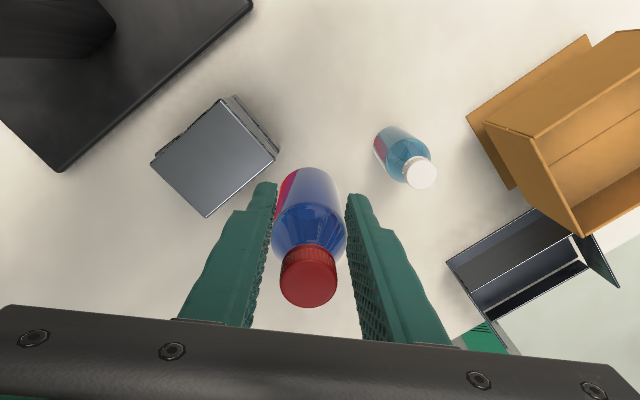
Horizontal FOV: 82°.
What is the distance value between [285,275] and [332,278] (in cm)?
1.9

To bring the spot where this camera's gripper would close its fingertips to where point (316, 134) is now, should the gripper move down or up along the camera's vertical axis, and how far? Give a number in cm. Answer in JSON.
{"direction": "up", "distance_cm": 7.1}

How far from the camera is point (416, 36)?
13.67 inches

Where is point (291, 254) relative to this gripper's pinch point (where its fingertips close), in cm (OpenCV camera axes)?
(-0.7, 1.8, -5.4)

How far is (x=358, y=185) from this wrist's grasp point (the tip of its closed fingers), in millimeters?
197

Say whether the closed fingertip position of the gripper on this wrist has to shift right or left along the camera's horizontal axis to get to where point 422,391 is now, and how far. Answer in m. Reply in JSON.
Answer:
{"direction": "right", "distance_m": 0.024}

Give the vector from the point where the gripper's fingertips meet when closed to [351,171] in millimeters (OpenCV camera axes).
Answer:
(39, -35, 184)

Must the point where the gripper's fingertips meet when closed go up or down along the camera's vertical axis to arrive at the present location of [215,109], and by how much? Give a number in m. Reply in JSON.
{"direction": "up", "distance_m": 0.080}

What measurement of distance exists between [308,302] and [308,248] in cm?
2.2

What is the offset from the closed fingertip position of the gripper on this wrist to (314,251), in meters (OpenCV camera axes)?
(0.003, 0.017, -0.056)

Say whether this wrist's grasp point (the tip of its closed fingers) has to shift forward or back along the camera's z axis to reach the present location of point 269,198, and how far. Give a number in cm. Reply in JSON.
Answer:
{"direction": "back", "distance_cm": 3.0}

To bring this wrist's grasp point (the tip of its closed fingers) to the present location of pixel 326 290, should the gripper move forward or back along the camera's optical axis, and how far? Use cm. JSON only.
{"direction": "back", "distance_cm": 5.7}

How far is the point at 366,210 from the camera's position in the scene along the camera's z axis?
0.182m

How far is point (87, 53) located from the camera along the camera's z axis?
320 millimetres

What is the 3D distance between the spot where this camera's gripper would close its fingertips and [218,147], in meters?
0.147

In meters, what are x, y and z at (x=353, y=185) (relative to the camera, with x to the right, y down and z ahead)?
(0.036, -0.016, 0.398)

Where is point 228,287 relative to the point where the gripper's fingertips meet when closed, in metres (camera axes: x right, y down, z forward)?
(-0.021, 0.021, -0.103)

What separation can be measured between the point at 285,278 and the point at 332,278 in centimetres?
1.9

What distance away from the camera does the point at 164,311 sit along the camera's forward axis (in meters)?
0.449

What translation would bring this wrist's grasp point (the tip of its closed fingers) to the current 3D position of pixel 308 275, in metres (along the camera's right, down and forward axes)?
(0.001, 0.026, -0.060)
